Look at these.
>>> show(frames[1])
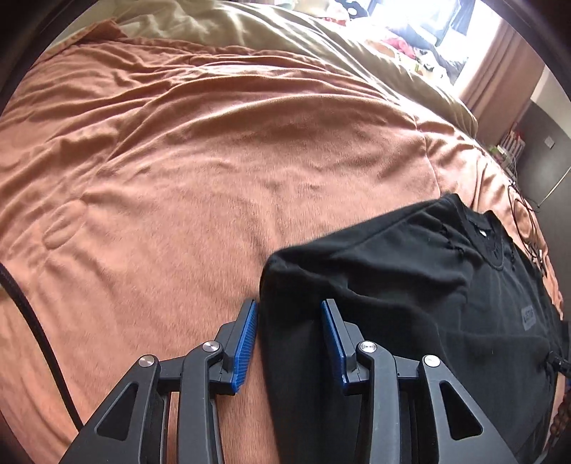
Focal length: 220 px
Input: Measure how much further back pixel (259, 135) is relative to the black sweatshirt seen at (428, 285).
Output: around 4.9 cm
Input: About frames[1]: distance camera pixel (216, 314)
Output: around 11.3 cm
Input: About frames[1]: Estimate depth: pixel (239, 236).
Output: around 14.2 cm
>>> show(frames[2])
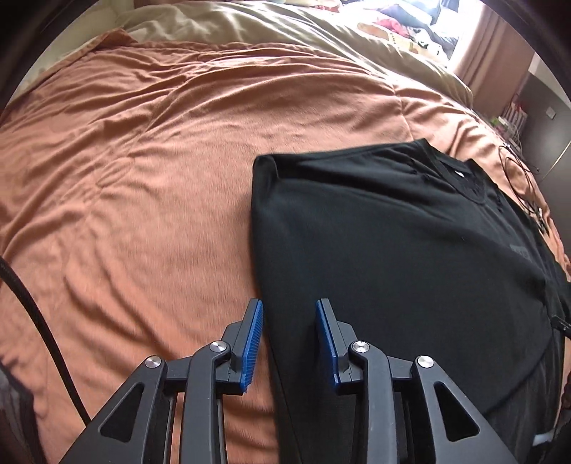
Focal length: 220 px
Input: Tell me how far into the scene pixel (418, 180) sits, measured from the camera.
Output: around 22.1 cm
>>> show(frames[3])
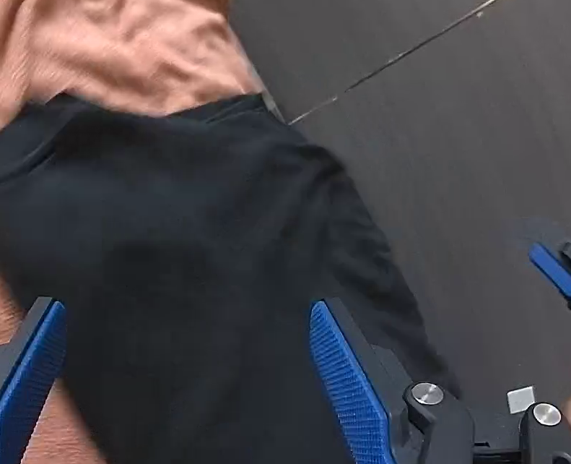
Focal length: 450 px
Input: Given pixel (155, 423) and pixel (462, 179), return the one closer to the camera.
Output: pixel (155, 423)
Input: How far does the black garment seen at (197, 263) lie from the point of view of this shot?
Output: around 22.2 cm
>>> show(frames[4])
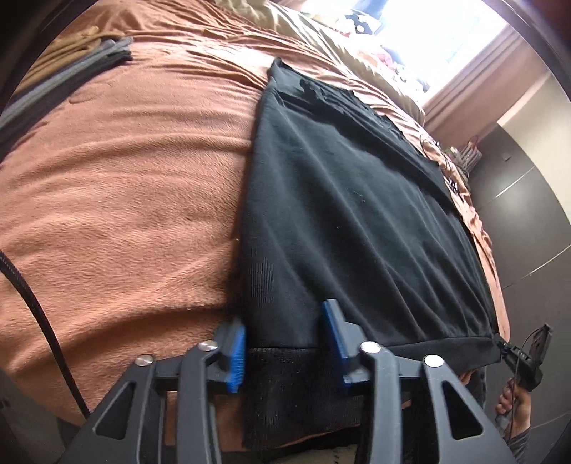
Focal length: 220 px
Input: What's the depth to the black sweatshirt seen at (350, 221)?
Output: around 16.5 cm
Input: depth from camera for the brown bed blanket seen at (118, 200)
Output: around 10.0 cm
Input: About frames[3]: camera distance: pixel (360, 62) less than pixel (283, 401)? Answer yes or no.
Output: no
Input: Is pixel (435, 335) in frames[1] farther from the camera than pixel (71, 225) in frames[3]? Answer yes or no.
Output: no
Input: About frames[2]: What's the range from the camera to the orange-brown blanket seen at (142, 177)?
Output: around 18.2 cm
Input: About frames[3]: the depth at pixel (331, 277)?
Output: around 30.7 cm
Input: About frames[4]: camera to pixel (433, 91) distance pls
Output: around 111.6 cm
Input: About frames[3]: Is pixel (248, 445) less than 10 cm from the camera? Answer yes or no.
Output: no
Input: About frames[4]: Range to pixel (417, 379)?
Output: around 6.2 cm
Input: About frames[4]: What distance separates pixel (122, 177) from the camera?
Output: around 10.8 cm
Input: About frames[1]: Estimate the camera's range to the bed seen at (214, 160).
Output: around 17.3 cm
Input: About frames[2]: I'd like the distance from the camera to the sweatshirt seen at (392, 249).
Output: around 16.7 cm
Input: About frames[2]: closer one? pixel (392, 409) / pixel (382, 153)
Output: pixel (392, 409)
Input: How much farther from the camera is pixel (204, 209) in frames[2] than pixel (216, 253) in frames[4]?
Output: 5.7 cm
